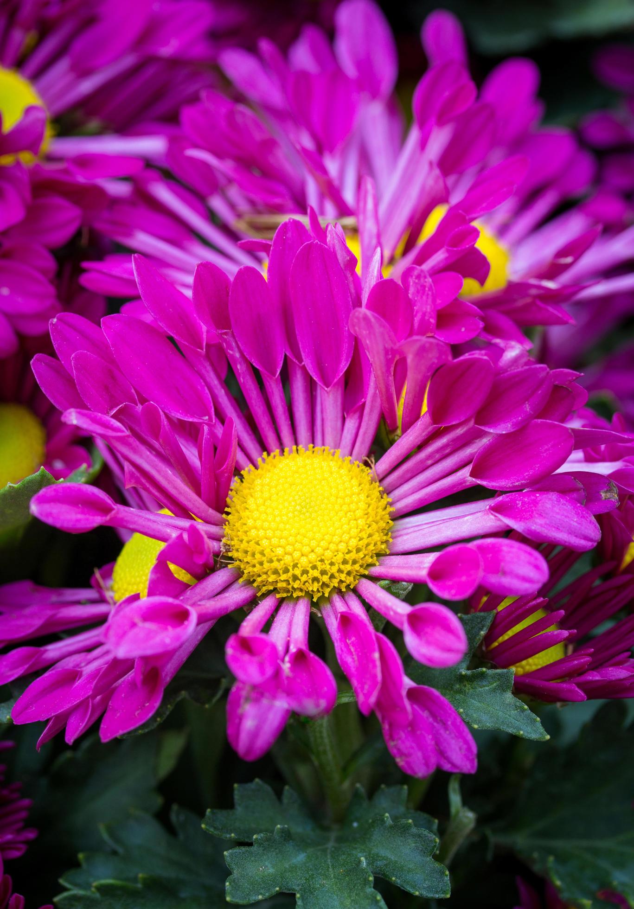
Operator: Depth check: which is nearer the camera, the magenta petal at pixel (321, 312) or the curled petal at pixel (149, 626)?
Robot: The curled petal.
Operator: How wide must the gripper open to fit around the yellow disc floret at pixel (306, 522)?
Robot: ~21 millimetres.
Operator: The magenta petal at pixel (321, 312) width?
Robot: ~7 millimetres.
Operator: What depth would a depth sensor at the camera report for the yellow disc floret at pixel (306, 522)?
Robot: ~152 millimetres.
